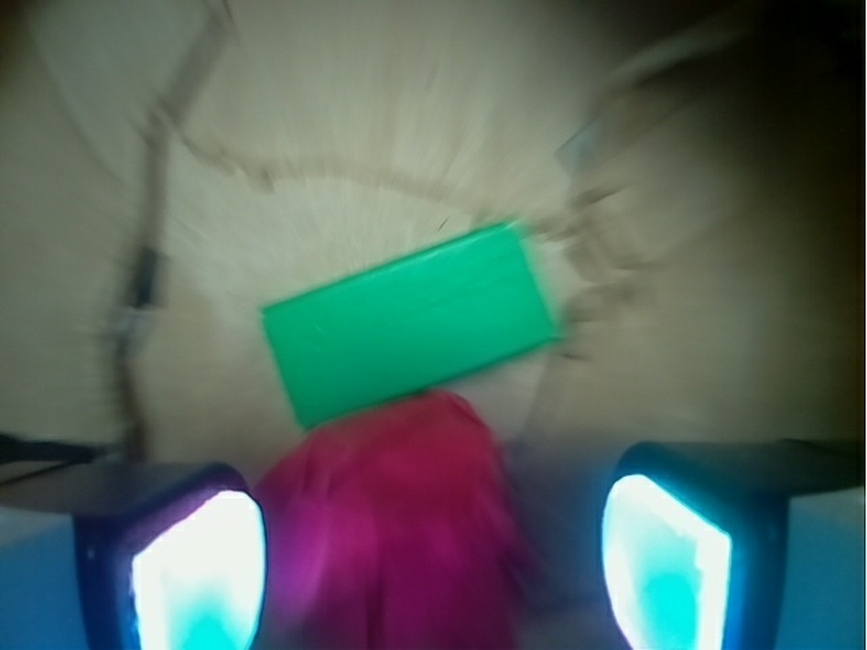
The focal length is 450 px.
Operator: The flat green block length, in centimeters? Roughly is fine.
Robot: 6
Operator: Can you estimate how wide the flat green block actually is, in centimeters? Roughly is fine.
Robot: 3
